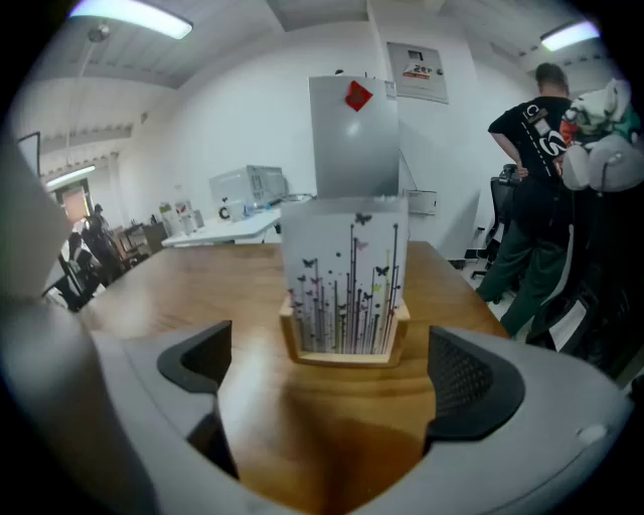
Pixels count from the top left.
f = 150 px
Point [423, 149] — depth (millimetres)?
994 millimetres.

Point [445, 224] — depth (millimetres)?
1267 millimetres.

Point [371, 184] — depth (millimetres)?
873 millimetres.

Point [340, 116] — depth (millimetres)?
677 millimetres.

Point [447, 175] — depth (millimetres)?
1053 millimetres.

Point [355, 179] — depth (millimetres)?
858 millimetres.

